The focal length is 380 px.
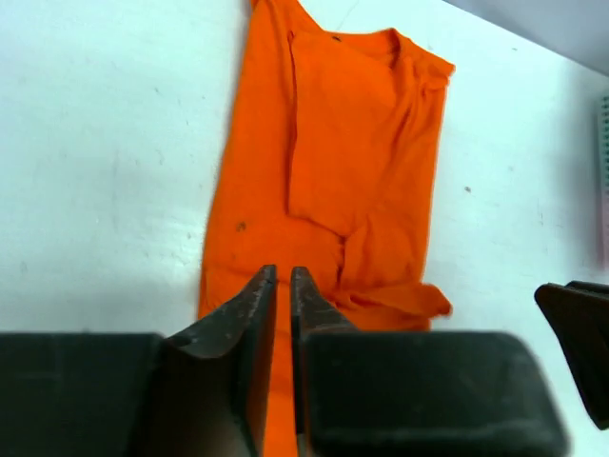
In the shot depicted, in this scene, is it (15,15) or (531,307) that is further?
(531,307)

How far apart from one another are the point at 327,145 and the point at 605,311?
0.230m

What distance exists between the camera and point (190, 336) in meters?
0.078

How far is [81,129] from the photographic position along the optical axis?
0.908 ft

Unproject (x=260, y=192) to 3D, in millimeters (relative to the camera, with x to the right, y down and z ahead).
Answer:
(-31, -33, 313)

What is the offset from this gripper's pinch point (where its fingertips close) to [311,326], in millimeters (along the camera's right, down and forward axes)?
(9, 5, -64)

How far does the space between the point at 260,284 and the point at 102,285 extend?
0.200m

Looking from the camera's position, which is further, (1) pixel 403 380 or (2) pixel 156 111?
(2) pixel 156 111

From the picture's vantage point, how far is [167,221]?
29.1 centimetres

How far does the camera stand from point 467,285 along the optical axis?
0.392m

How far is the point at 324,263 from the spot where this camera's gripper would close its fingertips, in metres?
0.171

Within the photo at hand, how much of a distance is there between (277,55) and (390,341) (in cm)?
33.5

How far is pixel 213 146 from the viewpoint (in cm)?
31.1

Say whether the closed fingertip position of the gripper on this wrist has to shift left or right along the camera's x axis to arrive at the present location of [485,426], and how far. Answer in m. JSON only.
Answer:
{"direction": "right", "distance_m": 0.021}

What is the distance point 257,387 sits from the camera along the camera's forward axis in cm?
8.2

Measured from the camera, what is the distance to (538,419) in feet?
0.103

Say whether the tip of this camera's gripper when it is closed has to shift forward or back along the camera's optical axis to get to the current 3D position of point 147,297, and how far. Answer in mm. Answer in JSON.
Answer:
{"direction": "forward", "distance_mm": 130}

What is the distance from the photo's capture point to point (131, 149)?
0.944 feet

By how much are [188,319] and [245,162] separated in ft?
0.439

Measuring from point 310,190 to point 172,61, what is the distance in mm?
156

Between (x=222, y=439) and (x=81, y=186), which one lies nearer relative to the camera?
(x=222, y=439)

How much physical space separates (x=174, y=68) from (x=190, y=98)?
28 mm

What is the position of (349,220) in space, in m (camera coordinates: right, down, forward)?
(0.047, -0.010, 0.336)

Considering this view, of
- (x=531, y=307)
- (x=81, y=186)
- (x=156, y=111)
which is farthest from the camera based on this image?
(x=531, y=307)

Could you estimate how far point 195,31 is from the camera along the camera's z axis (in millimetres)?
315

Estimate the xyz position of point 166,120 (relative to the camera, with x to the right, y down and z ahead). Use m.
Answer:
(-0.105, -0.090, 0.300)

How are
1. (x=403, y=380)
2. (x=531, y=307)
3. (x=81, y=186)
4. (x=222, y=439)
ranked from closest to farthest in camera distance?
(x=403, y=380) → (x=222, y=439) → (x=81, y=186) → (x=531, y=307)
